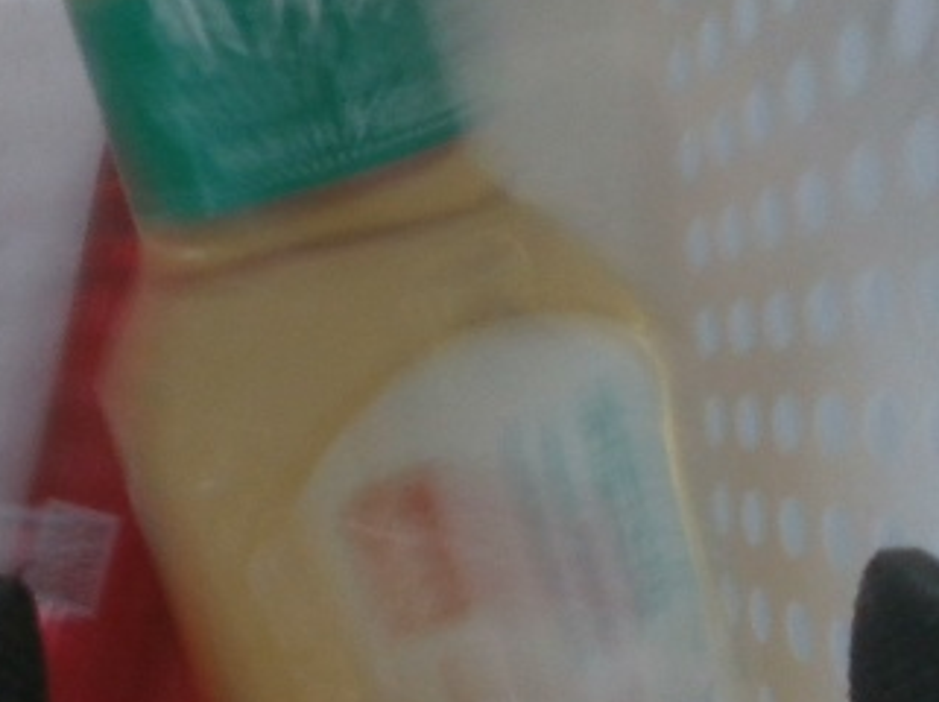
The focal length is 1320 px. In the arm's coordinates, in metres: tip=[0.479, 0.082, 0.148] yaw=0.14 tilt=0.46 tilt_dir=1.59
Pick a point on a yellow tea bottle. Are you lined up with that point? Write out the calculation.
Yellow tea bottle: at (390, 384)
Spot straight below the gripper: (407, 553)
Gap right in the picture ≈ -0.001 m
Gap up in the picture ≈ 0.027 m
Picture right, in the arm's axes = (cos(yaw), sin(yaw)) = (cos(0.14), sin(0.14)) = (0.990, 0.140)
Picture up, in the arm's axes = (-sin(yaw), cos(yaw)) = (-0.140, 0.990)
Move = gap right · picture right + gap up · picture up = -0.001 · (0.990, 0.140) + 0.027 · (-0.140, 0.990) = (-0.005, 0.027) m
Target = tip + move = (0.479, 0.082) + (-0.005, 0.027) = (0.474, 0.109) m
Length of the move = √((-0.005)² + 0.027²) = 0.027 m
Lined up (within 0.02 m)? 0.027 ≥ 0.02, so no
